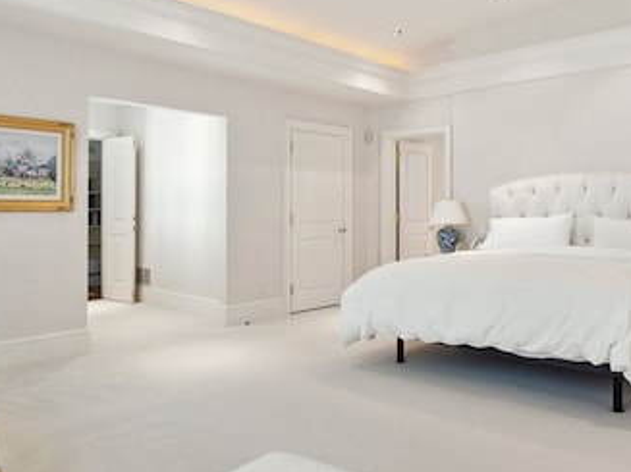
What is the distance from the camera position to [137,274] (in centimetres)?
740

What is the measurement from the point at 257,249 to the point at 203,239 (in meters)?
0.65

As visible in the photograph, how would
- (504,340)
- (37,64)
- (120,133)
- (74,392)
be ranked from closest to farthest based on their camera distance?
(504,340) < (74,392) < (37,64) < (120,133)

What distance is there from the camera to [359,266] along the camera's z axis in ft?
23.0

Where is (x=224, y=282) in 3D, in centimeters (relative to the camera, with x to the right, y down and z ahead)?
(-82, 43, 581)

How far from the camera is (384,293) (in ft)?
12.8

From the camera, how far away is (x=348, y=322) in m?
4.06

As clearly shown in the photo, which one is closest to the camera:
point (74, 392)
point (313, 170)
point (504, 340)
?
point (504, 340)

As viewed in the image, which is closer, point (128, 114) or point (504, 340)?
point (504, 340)

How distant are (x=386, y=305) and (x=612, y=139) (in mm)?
2689

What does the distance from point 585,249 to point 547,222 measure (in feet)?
2.60

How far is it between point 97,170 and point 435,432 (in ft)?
20.9

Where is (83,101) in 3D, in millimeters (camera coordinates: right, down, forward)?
(-1784, -1088, 4863)

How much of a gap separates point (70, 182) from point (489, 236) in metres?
3.54

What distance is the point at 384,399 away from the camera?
343 centimetres

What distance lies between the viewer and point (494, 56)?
215 inches

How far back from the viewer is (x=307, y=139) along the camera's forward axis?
637 cm

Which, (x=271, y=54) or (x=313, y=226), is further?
(x=313, y=226)

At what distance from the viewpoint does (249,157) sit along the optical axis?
591 cm

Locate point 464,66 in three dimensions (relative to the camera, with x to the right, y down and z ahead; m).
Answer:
(1.57, -1.79, 5.77)

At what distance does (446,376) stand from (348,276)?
309cm

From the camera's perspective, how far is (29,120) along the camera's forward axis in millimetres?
4572

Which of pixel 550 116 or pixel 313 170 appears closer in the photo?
pixel 550 116
